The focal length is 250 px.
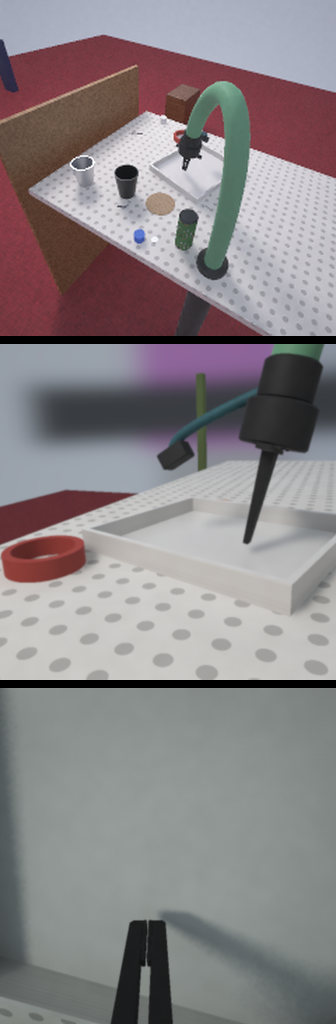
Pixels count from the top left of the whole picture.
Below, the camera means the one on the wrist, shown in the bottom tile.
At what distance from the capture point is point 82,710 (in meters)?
0.10

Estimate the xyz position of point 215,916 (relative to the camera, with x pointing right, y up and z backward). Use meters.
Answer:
(0.026, -0.034, -0.140)

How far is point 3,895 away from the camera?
153 millimetres

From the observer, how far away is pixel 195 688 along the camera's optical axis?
89 mm

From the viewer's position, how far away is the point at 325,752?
9.4 centimetres

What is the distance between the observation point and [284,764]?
0.10m

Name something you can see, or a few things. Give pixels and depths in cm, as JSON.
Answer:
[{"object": "tray", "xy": [184, 836], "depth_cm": 11.8}]

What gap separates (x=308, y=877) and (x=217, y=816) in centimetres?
5.4

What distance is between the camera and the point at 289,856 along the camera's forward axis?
11.6cm

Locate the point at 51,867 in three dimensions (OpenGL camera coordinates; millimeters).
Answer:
(-64, -7, -137)

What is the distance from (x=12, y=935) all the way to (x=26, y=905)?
0.04m

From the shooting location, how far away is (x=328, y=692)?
85 millimetres

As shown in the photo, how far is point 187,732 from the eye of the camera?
0.315 ft

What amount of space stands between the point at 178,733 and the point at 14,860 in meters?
0.11
